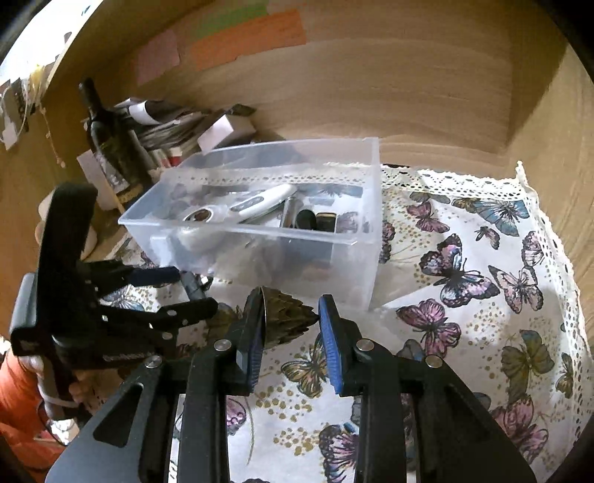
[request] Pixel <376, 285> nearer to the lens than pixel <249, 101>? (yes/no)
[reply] yes
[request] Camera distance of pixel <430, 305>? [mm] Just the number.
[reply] 153
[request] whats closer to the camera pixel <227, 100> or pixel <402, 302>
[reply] pixel <402, 302>
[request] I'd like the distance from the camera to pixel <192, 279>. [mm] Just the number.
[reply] 213
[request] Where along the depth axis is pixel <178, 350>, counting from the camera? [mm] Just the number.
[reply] 164
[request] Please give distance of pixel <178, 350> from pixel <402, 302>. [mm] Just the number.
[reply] 189
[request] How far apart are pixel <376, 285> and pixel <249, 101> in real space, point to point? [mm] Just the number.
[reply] 345
